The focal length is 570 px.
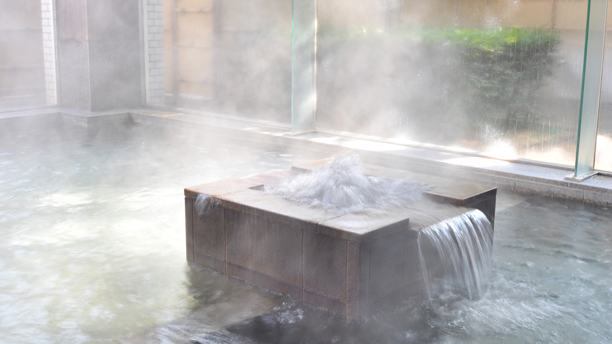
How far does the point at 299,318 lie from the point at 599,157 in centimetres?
401

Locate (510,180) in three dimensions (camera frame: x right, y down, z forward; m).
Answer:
(2.01, 0.08, 5.66)

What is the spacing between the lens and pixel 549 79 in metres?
5.91

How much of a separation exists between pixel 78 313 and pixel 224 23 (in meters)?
6.81

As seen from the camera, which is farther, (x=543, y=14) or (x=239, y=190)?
(x=543, y=14)

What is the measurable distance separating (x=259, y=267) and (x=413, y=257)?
0.89 m

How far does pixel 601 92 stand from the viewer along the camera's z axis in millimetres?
5523

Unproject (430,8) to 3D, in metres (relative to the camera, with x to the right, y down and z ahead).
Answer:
(1.47, -1.94, 6.78)

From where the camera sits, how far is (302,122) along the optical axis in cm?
782

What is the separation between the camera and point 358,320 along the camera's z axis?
2.96m

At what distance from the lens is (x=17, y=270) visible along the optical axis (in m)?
3.63

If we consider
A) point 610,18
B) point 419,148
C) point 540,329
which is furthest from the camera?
point 419,148

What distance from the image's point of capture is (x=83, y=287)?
3396 mm

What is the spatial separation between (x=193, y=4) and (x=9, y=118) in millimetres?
3401

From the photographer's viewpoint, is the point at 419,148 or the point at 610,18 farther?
the point at 419,148

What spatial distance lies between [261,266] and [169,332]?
693 millimetres

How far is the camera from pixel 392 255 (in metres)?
3.07

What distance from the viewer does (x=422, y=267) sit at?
3.21 m

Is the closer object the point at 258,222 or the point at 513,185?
the point at 258,222

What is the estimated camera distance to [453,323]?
117 inches

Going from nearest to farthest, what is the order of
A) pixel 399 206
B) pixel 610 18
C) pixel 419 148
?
pixel 399 206 → pixel 610 18 → pixel 419 148

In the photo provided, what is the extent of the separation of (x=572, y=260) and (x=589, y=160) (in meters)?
2.01

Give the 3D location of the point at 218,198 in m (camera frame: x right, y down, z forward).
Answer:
(-0.54, 0.16, 3.50)
